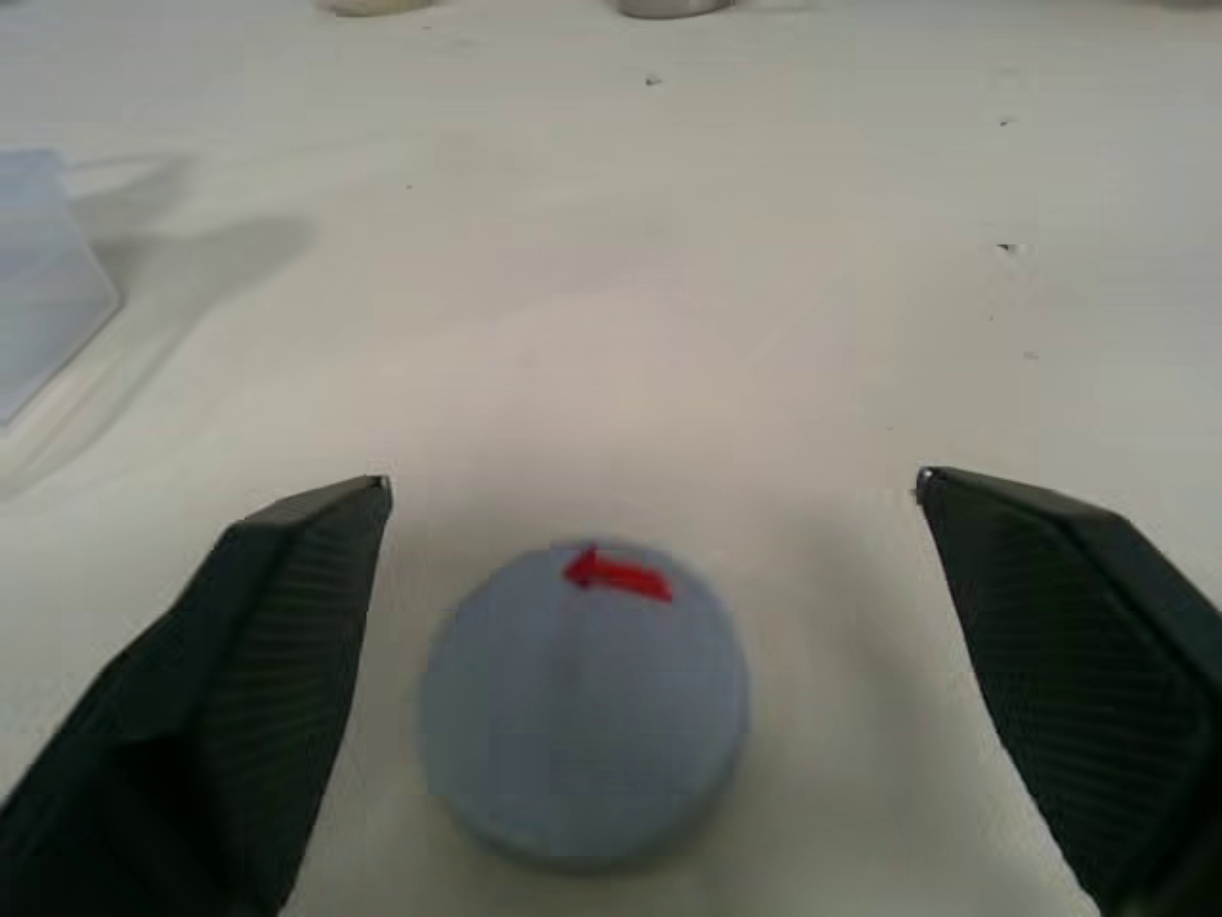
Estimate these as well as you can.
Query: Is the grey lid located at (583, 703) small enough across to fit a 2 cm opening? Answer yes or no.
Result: No.
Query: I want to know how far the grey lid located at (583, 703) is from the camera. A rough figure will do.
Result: It's about 10 cm away.
